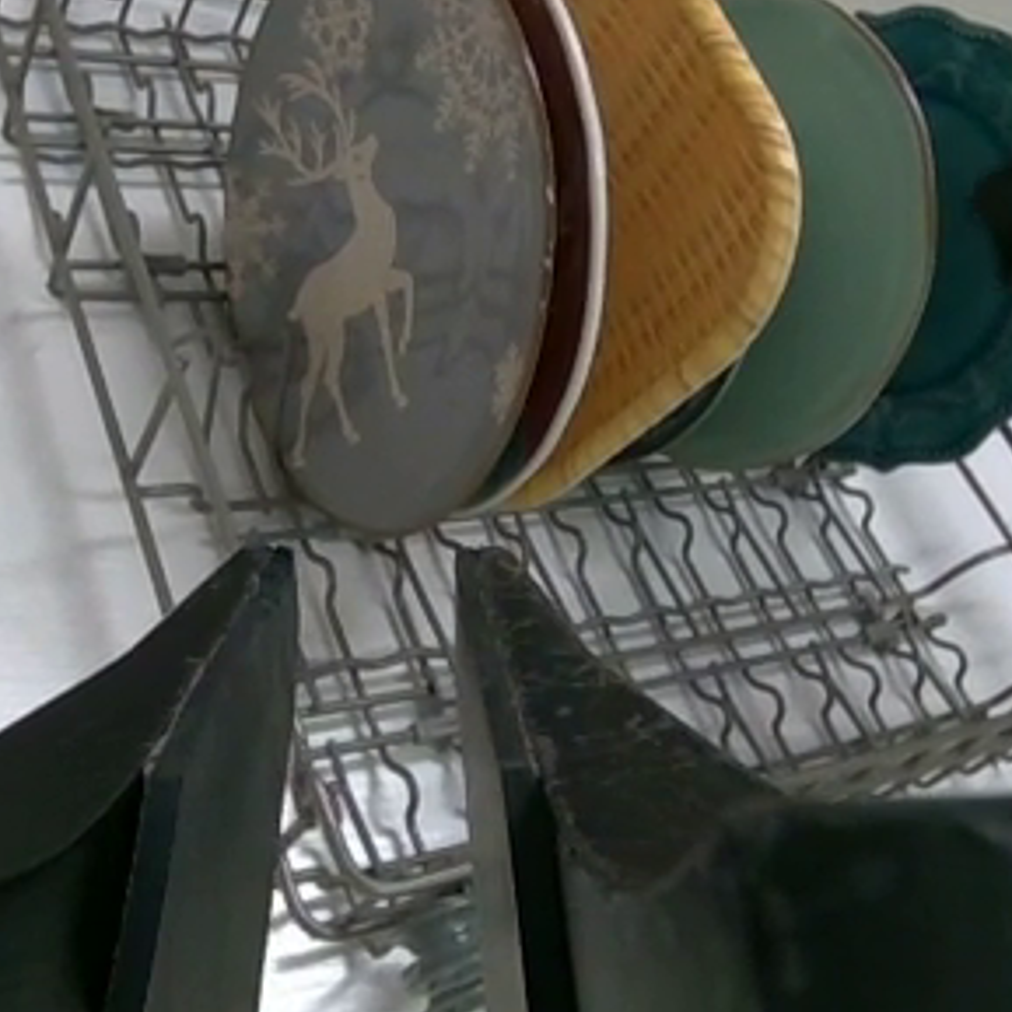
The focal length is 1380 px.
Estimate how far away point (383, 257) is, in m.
0.444
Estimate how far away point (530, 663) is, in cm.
10.6
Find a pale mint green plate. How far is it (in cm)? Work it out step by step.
Pixel: (821, 362)
Edge pixels: (787, 461), (844, 13)
Apparent span = √((844 - 787)² + (461 - 13)²) = 452 px
True span ≈ 17.0 cm
Depth = focal length · true span / apparent span = 1380 · 17.0 / 452 = 51.9 cm
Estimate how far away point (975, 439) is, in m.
0.537
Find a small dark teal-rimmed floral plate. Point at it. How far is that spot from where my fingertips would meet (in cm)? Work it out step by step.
Where the fingertips would meet: at (369, 568), depth ≈ 14.9 cm
Small dark teal-rimmed floral plate: at (978, 365), depth ≈ 51.1 cm
Forward = object depth - fingertip depth = 51.1 - 14.9 = 36.2 cm
Right of the fingertips ≈ 21.4 cm
Down from the fingertips ≈ -3.6 cm
Total distance = √(forward² + right² + down²) = √(36.2² + 21.4² + (-3.6)²) = 42.2 cm
